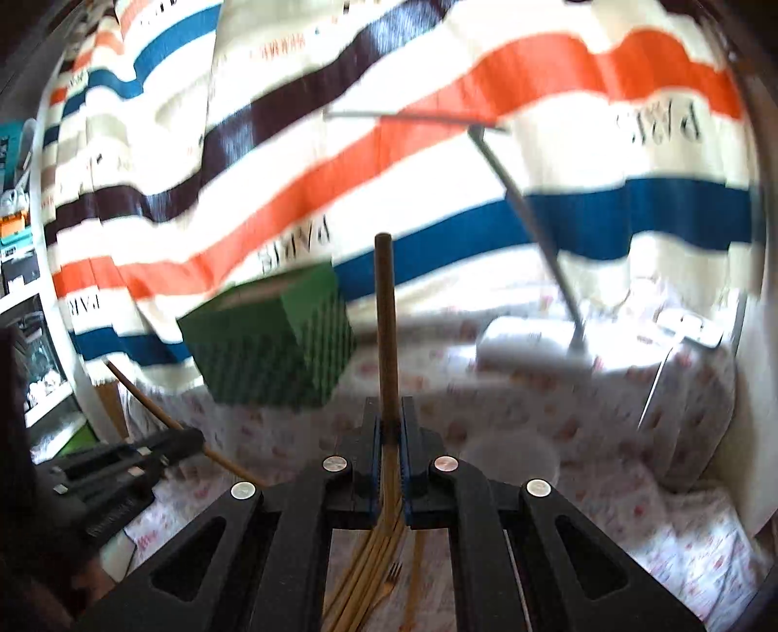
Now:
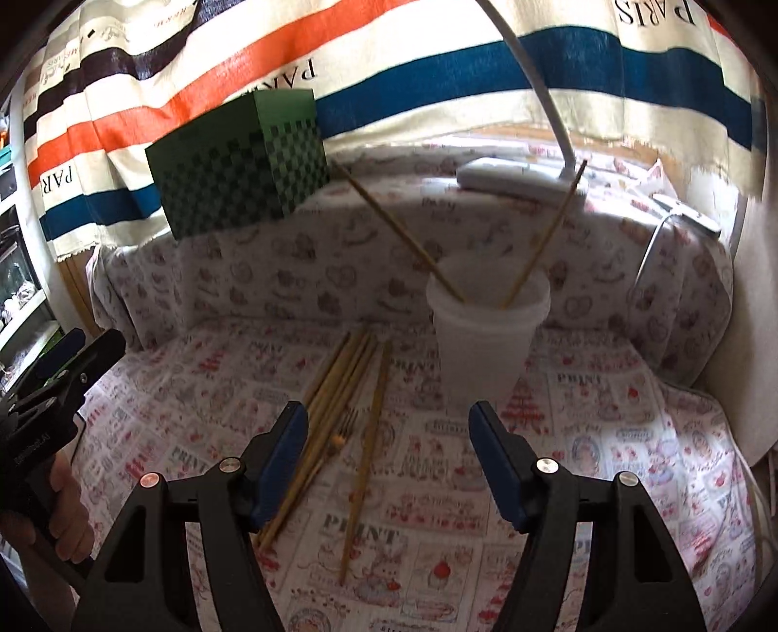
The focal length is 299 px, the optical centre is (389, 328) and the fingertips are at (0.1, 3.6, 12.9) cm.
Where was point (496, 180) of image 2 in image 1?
[512, 356]
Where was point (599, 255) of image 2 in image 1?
[607, 404]
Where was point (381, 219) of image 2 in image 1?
[411, 408]
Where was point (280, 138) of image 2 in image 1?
[310, 333]
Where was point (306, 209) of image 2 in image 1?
[341, 395]
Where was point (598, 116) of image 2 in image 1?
[605, 287]
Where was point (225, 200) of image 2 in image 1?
[263, 385]
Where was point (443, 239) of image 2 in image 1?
[467, 419]
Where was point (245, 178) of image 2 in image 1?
[282, 373]
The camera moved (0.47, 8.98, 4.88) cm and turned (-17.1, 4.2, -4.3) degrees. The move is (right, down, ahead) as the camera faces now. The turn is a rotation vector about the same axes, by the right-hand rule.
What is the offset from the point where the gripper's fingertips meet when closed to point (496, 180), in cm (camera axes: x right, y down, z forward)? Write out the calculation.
In image 1: (512, 356)
Lens distortion: too large to triangulate
Depth ~ 23.6 cm
Right of the camera ~ 9.8 cm
Down from the camera ~ -13.4 cm
From the fingertips = (right, down, depth) - fingertips = (9.8, -13.4, 23.6) - (0.1, 3.6, 12.9) = (9.7, -17.0, 10.7) cm
Between the fingers? no
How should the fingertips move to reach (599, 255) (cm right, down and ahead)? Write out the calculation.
In image 1: (607, 404)
Lens distortion: too large to triangulate
Depth ~ 23.1 cm
Right of the camera ~ 20.4 cm
Down from the camera ~ -7.0 cm
From the fingertips = (right, down, depth) - fingertips = (20.4, -7.0, 23.1) - (0.1, 3.6, 12.9) = (20.3, -10.6, 10.2) cm
Between the fingers? no
